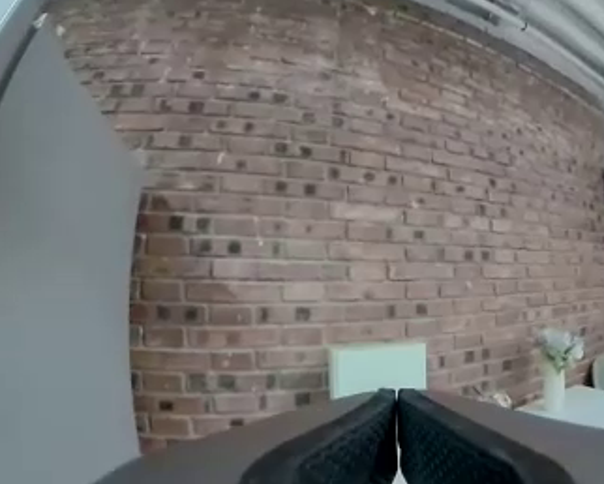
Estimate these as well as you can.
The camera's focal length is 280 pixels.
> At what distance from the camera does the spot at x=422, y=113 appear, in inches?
36.3 in
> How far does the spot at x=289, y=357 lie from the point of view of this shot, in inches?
29.3 in
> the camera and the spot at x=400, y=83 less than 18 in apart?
no
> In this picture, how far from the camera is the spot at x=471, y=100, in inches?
38.1 in
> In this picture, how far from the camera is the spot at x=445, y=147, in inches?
35.8 in
